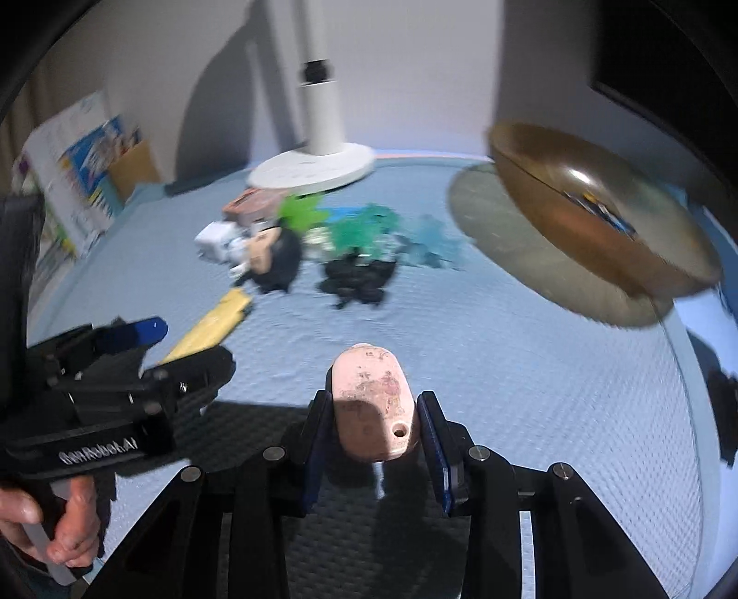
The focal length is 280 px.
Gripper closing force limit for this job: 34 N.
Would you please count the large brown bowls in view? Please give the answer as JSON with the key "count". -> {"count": 1}
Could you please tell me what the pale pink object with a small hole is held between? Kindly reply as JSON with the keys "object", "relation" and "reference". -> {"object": "pale pink object with a small hole", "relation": "between", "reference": "black gripper jaws"}
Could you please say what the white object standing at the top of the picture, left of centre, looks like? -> It is a white upright pole on a round white base.
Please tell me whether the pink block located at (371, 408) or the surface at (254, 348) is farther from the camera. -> The surface at (254, 348)
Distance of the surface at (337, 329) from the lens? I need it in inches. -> Approx. 6.5 inches
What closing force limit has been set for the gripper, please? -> 34 N
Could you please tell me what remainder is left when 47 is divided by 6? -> The remainder is 5, since 6 times 7 is 42.
